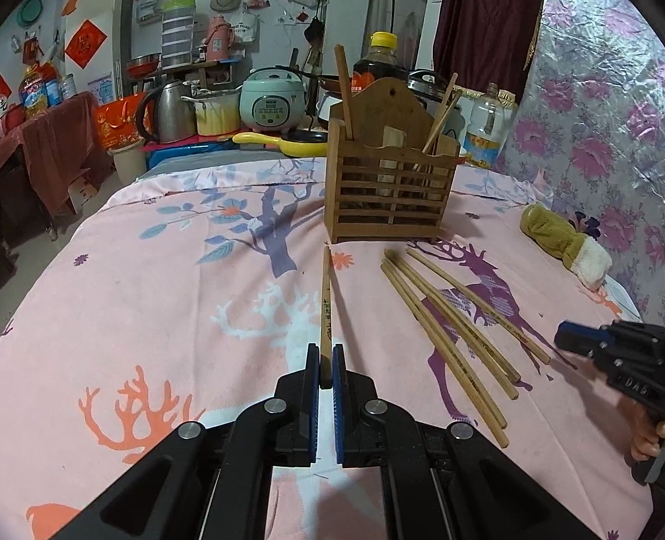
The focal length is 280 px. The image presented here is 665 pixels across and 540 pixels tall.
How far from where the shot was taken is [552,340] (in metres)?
0.219

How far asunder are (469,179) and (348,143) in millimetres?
460

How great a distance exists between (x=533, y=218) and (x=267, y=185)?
44.9cm

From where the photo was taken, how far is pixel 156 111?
669mm

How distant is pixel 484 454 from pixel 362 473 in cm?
11.0

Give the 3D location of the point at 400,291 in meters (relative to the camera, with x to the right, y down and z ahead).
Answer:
(0.064, 0.020, 0.255)

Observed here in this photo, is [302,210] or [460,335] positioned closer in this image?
[460,335]

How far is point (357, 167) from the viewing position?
0.273m

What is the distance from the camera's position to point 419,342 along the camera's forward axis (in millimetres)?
212

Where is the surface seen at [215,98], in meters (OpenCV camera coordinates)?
(-0.361, -0.547, 0.692)

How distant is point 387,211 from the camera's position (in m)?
0.309

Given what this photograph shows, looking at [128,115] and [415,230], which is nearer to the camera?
[415,230]

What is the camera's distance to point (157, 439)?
0.401 ft

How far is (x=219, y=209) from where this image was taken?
357 mm

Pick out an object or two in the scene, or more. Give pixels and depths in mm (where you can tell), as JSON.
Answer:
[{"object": "kettle", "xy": [167, 112], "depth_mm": 679}, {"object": "wooden slatted holder", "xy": [387, 193], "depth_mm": 301}, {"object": "pink deer-print cloth", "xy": [145, 314], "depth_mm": 199}, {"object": "single chopstick", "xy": [325, 301]}, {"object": "rice cooker", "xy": [271, 101], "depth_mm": 705}]

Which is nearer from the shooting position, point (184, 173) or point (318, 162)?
point (184, 173)

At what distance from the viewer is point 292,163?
1.683 feet

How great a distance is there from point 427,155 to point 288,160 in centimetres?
33.0
